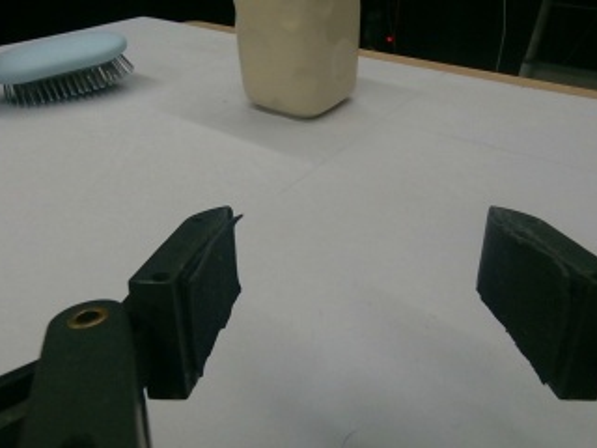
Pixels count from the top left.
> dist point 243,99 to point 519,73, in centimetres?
Roughly 147.0 centimetres
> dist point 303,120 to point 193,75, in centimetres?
Roughly 16.6 centimetres
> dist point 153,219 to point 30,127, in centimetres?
Roughly 18.3 centimetres
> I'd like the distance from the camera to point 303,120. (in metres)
Roughly 0.330 metres
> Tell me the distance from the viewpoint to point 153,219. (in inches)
Roughly 9.1 inches
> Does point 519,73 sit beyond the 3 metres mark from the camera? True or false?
False
